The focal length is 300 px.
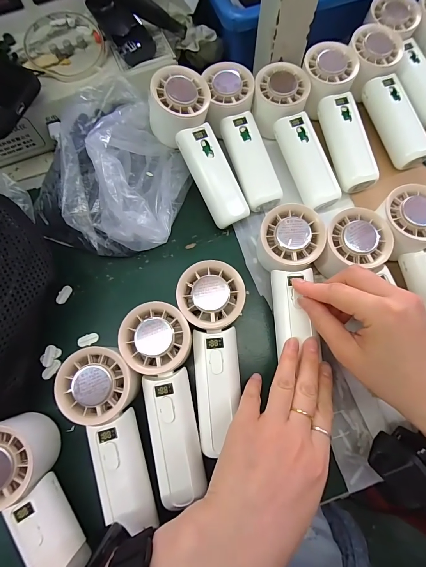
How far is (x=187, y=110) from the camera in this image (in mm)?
292

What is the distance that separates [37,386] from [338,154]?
0.38 metres

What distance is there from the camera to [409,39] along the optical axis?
0.34 metres

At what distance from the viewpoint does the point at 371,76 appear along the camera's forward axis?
1.085 ft

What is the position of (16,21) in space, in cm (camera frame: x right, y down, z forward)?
(-21.9, -29.3, 33.5)

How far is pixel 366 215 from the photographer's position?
27.1 centimetres

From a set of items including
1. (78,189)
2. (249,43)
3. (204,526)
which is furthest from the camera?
(249,43)

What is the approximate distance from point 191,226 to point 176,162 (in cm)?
6.7

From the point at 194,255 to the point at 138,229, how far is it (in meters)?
0.08

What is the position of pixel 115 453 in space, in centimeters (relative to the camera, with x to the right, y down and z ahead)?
(-7.4, 13.0, 22.9)

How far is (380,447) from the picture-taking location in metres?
0.23

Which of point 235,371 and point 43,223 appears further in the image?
point 43,223

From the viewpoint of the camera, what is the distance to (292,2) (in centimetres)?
27.2

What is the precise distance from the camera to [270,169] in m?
0.31

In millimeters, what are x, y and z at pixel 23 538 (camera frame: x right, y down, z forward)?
(-137, 184, 216)

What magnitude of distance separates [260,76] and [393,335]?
29.1 centimetres

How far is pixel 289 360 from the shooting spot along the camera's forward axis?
0.786 feet

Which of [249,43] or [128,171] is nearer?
[128,171]

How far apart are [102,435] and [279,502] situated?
0.14 metres

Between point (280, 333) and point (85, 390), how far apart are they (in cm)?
16.8

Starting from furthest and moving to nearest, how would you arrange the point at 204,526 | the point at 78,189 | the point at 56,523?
the point at 78,189 > the point at 56,523 > the point at 204,526

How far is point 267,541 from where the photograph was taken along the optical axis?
16.6cm

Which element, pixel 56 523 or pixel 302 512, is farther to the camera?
pixel 56 523
